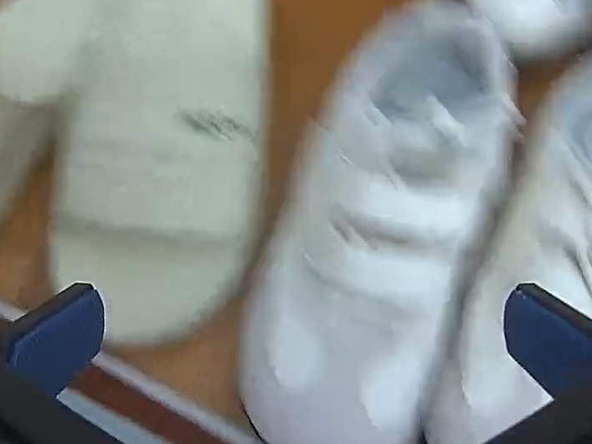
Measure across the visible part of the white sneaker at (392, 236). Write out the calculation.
Real span ≈ 9.4 cm
Edges: (287, 200), (464, 261)
Span in pixels = √((464 − 287)² + (261 − 200)²) = 187 px
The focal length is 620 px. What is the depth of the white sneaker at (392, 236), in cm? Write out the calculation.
Distance from the camera = focal length × real span ÷ span in pixels = 620 × 9.4 ÷ 187 = 31.2 cm
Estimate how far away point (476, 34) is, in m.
0.333
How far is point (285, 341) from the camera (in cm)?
27.4
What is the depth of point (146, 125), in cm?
30.2
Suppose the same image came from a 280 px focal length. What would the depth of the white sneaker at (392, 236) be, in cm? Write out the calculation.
Distance from the camera = focal length × real span ÷ span in pixels = 280 × 9.4 ÷ 187 = 14.1 cm
